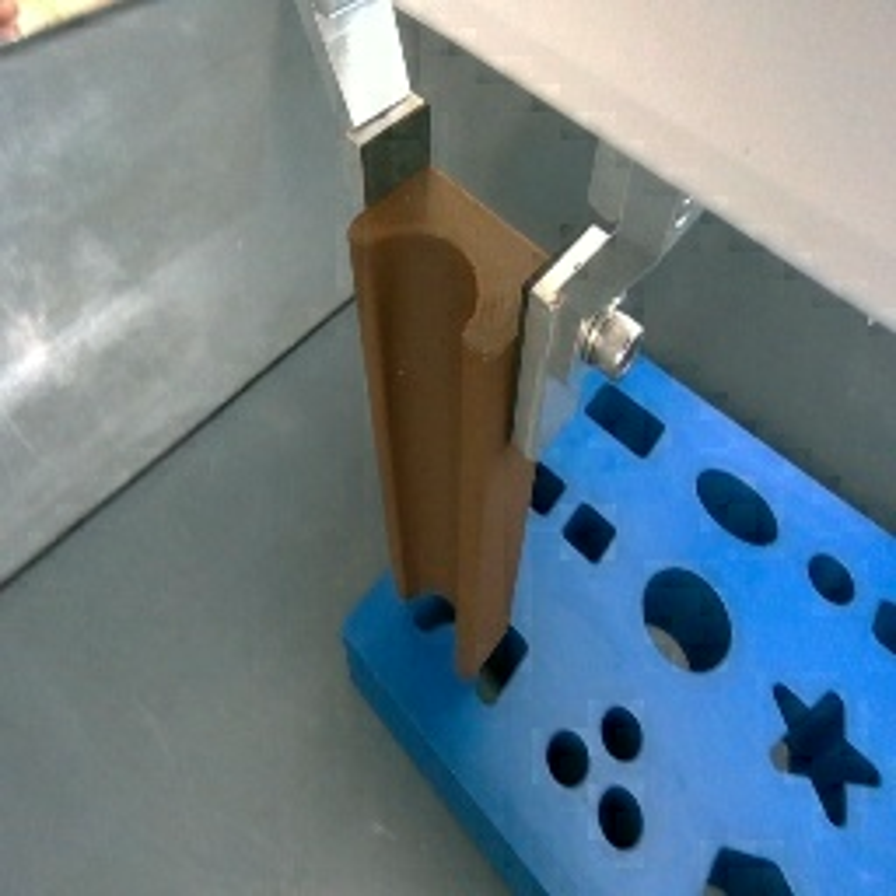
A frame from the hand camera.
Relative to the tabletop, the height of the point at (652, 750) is 5.0 cm.
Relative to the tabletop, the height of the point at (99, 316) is 5.6 cm.
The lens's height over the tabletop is 29.5 cm.
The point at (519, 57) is 25.9 cm above the tabletop.
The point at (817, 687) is 5.0 cm above the tabletop.
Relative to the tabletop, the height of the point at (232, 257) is 4.6 cm.
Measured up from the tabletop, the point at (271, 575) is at 0.0 cm.
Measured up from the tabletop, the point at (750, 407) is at 4.3 cm.
